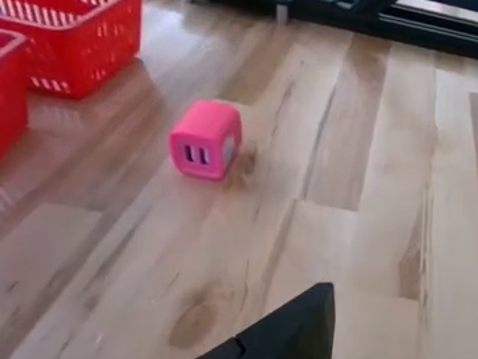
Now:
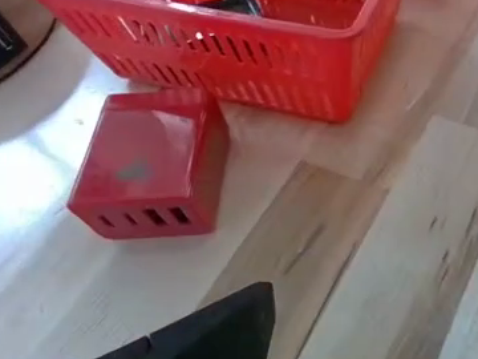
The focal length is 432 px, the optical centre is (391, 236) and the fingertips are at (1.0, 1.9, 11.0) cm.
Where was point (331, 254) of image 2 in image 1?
out of view
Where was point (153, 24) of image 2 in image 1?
out of view
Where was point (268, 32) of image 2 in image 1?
out of view
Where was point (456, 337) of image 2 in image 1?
out of view
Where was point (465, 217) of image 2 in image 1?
[47, 277]
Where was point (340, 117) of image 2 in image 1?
out of view
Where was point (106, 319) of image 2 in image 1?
out of view
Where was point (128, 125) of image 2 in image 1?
out of view
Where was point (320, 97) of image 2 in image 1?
out of view
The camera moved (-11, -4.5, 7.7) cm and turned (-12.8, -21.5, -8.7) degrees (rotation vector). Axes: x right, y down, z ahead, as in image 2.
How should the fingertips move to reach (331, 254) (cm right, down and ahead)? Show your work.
Match in image 1: out of view, so can't triangulate
Depth ≈ 17.2 cm
Right of the camera = (x - centre x) · depth / focal length = (331 - 391) · 17.2 / 432 = -2.4 cm
Down from the camera = (y - centre y) · depth / focal length = (254 - 236) · 17.2 / 432 = 0.7 cm
From the fingertips = (right, down, depth) - fingertips = (-2.4, 0.7, 17.2) - (1.0, 1.9, 11.0) = (-3.4, -1.2, 6.2) cm
Between the fingers? no
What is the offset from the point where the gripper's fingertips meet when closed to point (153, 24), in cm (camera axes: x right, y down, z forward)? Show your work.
Match in image 1: out of view, so can't triangulate
Depth ≈ 17.6 cm
Right of the camera ≈ -9.8 cm
Down from the camera ≈ -8.8 cm
From the fingertips = (right, down, depth) - fingertips = (-9.8, -8.8, 17.6) - (1.0, 1.9, 11.0) = (-10.8, -10.7, 6.6) cm
Between the fingers? no
